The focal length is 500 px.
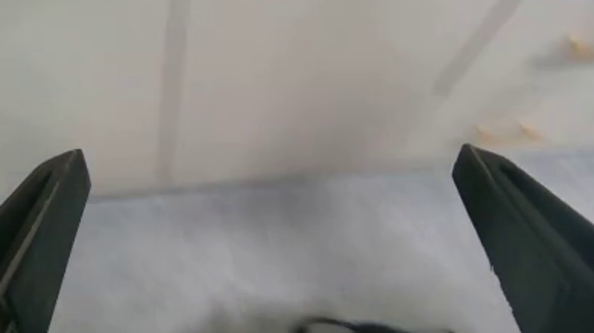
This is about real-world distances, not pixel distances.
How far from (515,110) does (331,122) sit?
35.4cm

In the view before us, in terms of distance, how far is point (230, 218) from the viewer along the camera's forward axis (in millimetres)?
907

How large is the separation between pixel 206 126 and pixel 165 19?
0.194 metres

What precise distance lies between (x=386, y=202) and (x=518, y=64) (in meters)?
0.383

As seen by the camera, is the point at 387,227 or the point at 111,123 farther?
the point at 387,227

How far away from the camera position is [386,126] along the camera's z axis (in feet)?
2.599

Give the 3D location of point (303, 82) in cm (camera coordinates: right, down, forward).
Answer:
(0.6, -10.4, 62.6)

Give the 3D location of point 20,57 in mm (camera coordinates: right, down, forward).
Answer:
(-267, -107, 450)

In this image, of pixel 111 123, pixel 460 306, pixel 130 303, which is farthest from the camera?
pixel 460 306

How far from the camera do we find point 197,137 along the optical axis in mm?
655

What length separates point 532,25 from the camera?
67.8 cm

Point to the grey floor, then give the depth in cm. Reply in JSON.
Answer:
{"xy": [207, 271], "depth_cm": 84.6}

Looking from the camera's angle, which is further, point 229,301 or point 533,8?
point 229,301

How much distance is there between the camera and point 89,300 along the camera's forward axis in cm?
76.1

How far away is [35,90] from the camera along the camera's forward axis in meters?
0.493

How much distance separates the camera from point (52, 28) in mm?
437

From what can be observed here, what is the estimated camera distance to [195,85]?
0.565 meters

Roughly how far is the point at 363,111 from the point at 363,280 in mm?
353
